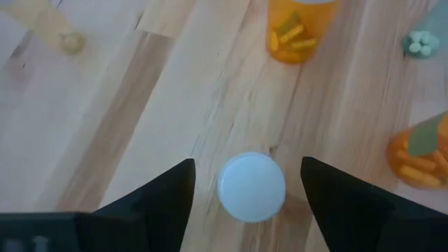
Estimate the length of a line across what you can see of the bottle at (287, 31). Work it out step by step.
Actual span ≈ 3.8 cm
Endpoints: (267, 31), (325, 31)
Span in the image = 325 - 267 = 58 px
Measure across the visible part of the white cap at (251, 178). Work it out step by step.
Actual span ≈ 2.6 cm
Endpoints: (251, 152), (251, 222)
Span in the image = 222 - 152 = 70 px
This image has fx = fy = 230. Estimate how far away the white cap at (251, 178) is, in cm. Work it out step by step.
Distance from the camera = focal length × actual span / span in the image = 230 × 2.6 / 70 = 8.5 cm
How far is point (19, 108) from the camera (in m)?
0.178
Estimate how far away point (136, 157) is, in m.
0.160
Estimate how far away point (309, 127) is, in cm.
15.5
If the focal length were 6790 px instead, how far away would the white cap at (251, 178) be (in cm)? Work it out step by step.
Distance from the camera = focal length × actual span / span in the image = 6790 × 2.6 / 70 = 252.2 cm
